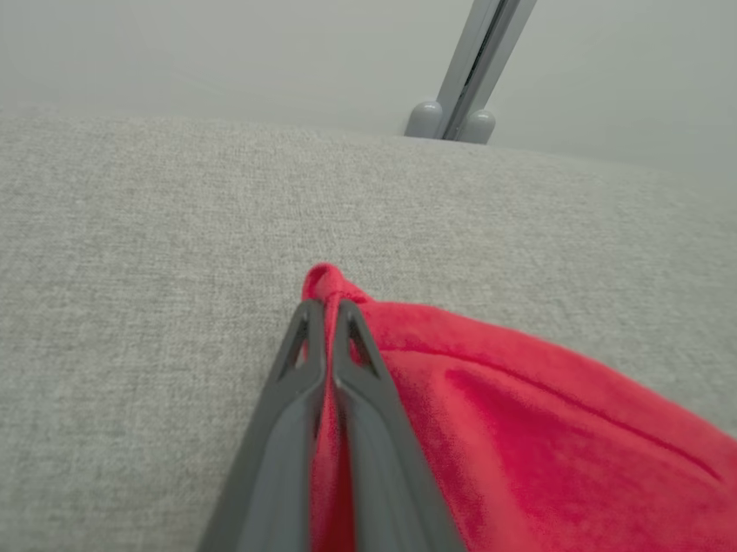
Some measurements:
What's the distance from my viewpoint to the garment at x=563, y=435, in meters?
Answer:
About 0.105 meters from the camera.
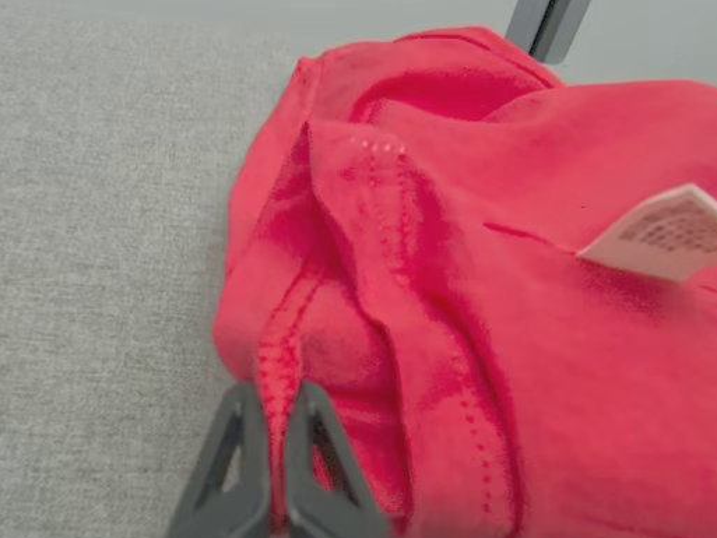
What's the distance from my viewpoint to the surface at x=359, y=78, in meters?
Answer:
About 0.242 meters from the camera.
